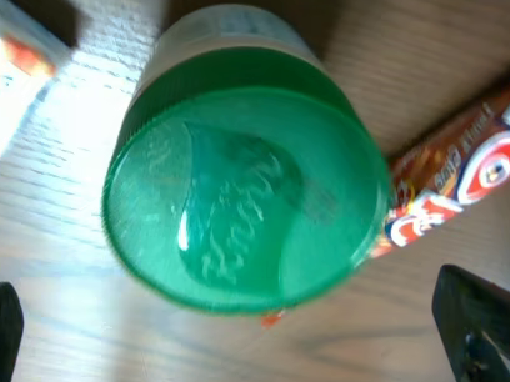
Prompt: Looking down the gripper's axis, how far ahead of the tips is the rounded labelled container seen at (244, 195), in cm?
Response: 0.9

